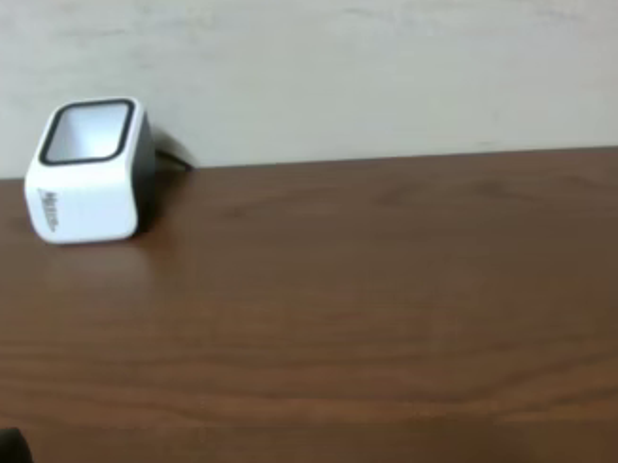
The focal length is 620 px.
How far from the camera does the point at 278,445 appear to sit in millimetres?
312

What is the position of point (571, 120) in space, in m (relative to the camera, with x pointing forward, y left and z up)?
(0.585, -0.254, 0.107)

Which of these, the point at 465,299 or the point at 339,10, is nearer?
the point at 465,299

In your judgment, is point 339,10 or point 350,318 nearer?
point 350,318

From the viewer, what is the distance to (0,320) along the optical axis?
0.43 meters

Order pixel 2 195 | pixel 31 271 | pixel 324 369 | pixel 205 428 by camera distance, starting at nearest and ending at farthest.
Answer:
1. pixel 205 428
2. pixel 324 369
3. pixel 31 271
4. pixel 2 195

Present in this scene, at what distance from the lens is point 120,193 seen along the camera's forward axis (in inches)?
19.48

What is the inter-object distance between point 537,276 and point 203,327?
230 mm

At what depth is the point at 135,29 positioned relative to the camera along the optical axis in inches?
22.79

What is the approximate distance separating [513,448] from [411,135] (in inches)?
14.58

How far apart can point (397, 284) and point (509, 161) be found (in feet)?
0.76

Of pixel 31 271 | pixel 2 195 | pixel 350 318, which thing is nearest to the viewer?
pixel 350 318

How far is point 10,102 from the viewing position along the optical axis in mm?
626

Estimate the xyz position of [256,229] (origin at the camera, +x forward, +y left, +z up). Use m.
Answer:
(0.515, 0.043, 0.001)

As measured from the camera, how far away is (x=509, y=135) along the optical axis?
1.958 ft

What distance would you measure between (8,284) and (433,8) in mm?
423

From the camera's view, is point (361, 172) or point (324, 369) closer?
point (324, 369)

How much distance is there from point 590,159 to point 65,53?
0.51m

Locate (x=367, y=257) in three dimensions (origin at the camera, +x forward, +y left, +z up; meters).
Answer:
(0.459, -0.044, -0.020)

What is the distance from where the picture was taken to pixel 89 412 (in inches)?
13.63

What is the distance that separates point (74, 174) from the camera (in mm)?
496

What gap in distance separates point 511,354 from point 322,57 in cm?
34.0

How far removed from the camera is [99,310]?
17.09 inches
